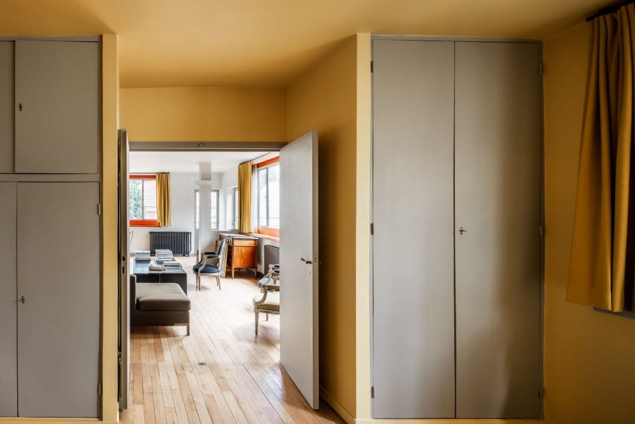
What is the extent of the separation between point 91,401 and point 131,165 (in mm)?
9847

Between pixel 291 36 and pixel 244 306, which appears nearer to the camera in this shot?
pixel 291 36

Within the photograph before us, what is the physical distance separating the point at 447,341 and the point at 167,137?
279 cm

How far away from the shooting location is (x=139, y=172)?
44.6 feet

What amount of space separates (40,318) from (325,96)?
2.37m

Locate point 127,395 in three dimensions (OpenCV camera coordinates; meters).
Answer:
(-1.29, 1.25, 3.22)

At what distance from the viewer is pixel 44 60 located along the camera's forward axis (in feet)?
9.66

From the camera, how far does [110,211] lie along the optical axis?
2.97m

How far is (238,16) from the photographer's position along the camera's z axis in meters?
2.66

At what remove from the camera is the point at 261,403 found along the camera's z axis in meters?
3.34

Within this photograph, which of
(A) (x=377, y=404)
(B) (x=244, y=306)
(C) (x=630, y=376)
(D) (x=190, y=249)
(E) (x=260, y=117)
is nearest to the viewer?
(C) (x=630, y=376)

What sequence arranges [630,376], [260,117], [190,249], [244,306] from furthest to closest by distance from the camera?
1. [190,249]
2. [244,306]
3. [260,117]
4. [630,376]

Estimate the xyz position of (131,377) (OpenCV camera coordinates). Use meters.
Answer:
(-1.51, 1.35, 3.86)

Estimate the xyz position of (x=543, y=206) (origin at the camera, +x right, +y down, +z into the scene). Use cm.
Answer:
(143, -4, 299)

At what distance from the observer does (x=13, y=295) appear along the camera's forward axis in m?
2.92

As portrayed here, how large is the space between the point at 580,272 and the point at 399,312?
104cm

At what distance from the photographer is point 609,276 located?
239 cm

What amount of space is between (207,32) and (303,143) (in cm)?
98

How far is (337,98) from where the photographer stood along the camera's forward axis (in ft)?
10.6

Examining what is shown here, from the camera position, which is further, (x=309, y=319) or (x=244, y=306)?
(x=244, y=306)

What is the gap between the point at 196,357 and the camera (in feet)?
14.4

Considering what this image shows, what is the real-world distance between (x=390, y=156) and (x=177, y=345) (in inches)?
123

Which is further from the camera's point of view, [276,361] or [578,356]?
[276,361]
